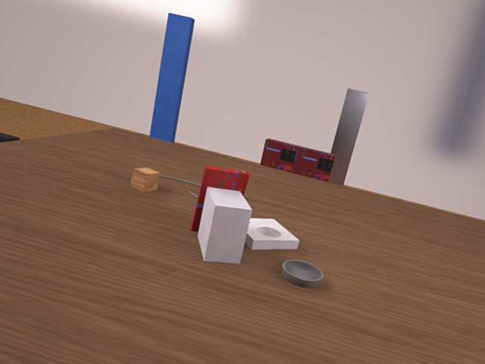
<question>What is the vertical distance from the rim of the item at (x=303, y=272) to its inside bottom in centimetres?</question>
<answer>Around 0.9 cm</answer>
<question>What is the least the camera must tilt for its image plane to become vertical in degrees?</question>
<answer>Around 14 degrees</answer>
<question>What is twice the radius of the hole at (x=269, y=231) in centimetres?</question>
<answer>Around 3.8 cm</answer>
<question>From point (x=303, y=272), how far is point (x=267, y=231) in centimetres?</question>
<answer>Around 11.7 cm</answer>
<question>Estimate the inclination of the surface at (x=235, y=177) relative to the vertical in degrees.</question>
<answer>Around 11 degrees</answer>
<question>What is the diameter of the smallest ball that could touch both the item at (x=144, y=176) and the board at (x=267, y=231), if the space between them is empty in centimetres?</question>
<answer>Around 17.2 cm</answer>
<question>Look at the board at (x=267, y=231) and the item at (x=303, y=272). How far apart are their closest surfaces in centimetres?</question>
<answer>Around 5.4 cm</answer>
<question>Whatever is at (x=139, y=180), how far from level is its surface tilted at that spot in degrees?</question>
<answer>Around 90 degrees</answer>
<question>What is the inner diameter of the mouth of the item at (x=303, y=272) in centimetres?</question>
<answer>Around 4.7 cm</answer>
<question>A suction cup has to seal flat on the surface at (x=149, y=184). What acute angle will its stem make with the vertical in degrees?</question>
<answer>Around 90 degrees</answer>
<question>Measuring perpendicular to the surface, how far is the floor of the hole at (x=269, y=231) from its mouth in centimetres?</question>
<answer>Around 1.3 cm</answer>
